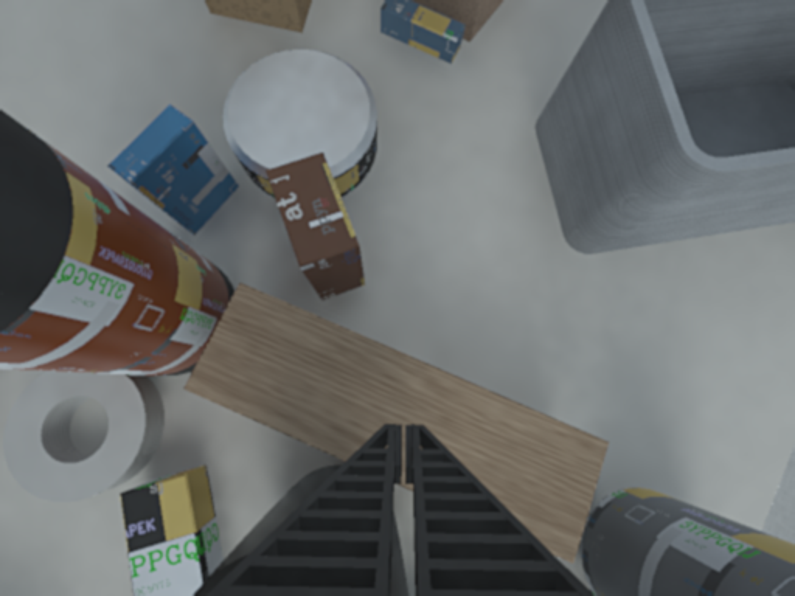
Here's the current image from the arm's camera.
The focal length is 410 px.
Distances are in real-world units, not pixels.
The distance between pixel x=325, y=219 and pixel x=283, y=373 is 7 centimeters.
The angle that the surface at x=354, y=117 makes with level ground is 0°.
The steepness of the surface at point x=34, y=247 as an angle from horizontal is 90°.
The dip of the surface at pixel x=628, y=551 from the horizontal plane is 90°.
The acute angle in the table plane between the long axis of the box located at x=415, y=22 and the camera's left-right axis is 26°.
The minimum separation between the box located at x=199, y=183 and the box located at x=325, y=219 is 4 centimeters.
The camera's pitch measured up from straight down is 12°.
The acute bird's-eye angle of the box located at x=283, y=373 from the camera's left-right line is 23°.
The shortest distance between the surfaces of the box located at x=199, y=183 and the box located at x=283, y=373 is 7 centimeters.
